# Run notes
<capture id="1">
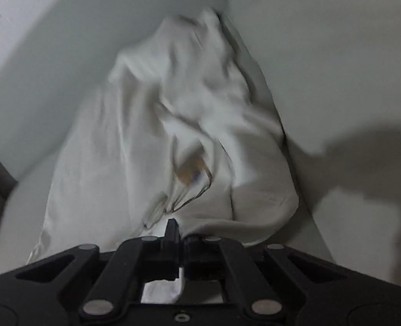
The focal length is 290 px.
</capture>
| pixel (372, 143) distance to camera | 18 cm |
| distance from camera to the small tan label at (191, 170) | 31 cm |
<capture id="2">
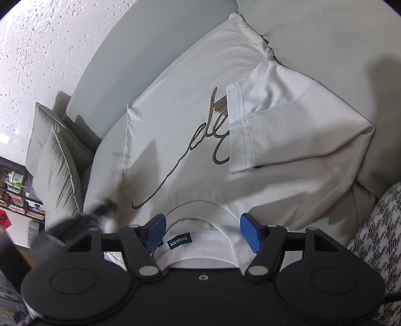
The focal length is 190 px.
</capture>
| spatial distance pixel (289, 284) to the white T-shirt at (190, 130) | 27 cm |
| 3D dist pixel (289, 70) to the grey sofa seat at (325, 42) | 6 cm |
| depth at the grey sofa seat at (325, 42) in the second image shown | 13 cm |
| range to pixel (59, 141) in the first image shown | 66 cm |
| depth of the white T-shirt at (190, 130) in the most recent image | 29 cm |
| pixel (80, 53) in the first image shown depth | 54 cm |
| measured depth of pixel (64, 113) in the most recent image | 73 cm |
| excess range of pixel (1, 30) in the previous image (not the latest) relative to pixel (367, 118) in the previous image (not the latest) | 40 cm |
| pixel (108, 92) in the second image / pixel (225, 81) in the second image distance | 54 cm |
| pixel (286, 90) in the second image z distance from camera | 19 cm |
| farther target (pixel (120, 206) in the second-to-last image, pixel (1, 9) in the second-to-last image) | Pixel (1, 9) in the second-to-last image |
